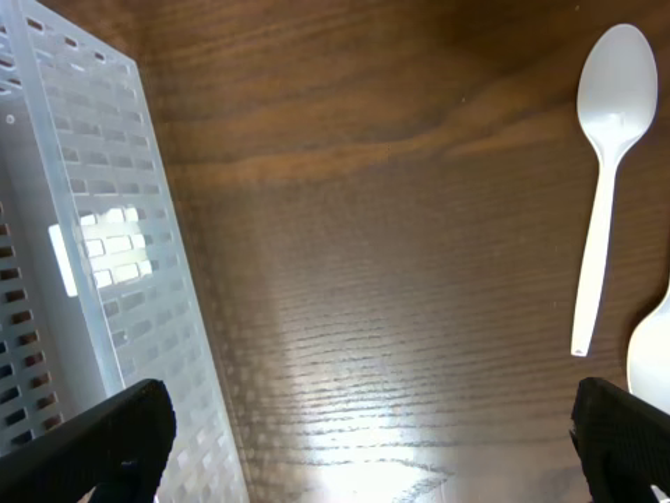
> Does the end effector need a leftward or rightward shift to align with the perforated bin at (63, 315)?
left
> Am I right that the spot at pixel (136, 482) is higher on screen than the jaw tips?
no
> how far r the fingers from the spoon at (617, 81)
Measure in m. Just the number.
0.214
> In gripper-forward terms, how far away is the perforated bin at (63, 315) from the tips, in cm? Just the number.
16.7
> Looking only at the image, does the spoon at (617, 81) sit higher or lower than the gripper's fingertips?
higher
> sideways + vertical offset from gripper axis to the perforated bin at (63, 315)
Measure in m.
0.190 left, 0.084 down
